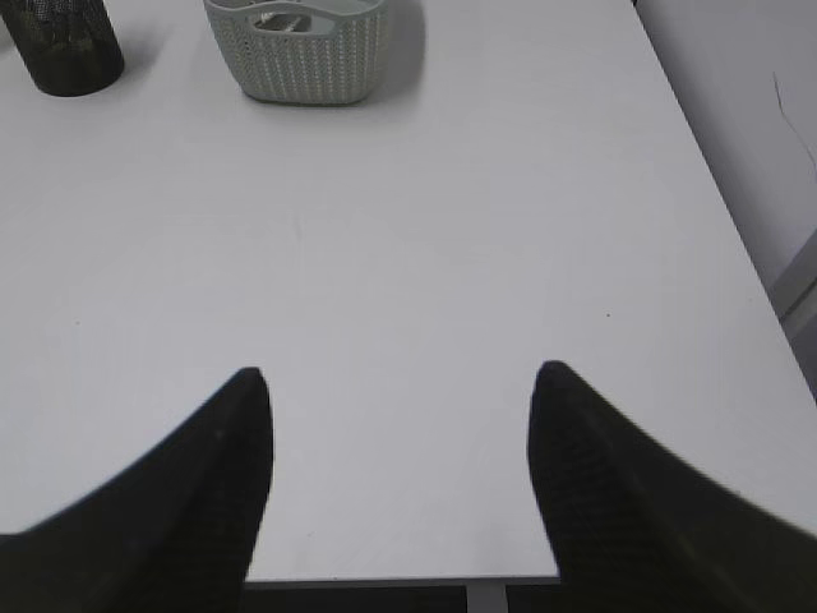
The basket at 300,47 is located 16 inches from the end effector's fingertips.
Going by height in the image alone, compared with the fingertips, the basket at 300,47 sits higher.
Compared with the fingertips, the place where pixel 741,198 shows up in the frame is higher.
